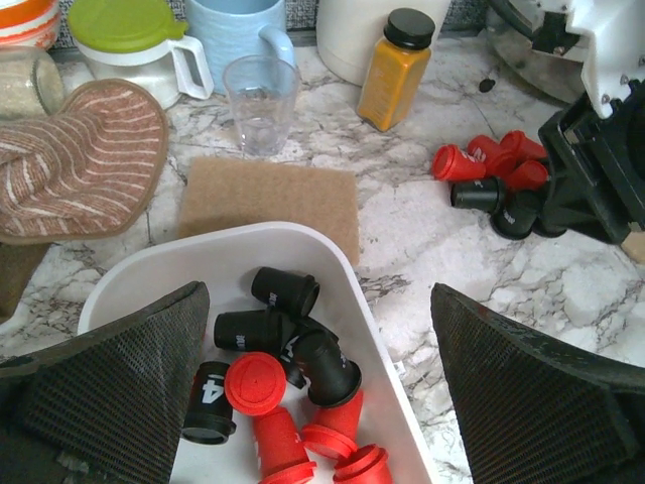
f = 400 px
depth from camera for the spot at (49, 184)
(Unit: metres)
Answer: 0.302
What is the distance between the spot at (399, 288) and the spot at (576, 341), measured point to point? (Unit: metres)
Answer: 0.153
What distance separates the spot at (232, 288) from the camera? (Unit: metres)
Answer: 0.298
Distance of the spot at (480, 281) relative to the spot at (49, 184)? (Unit: metres)
Answer: 0.358
Guess how far the spot at (191, 76) is from the lens. (Unit: metres)
Answer: 0.377
How far off is the spot at (576, 341) from whoever took this picture? (Unit: metres)
Answer: 0.323
Distance, the spot at (178, 65) to the spot at (232, 288)? (Unit: metres)
Answer: 0.217
From where this photo was taken, how far away is the spot at (399, 288)? (Unit: metres)
Answer: 0.326
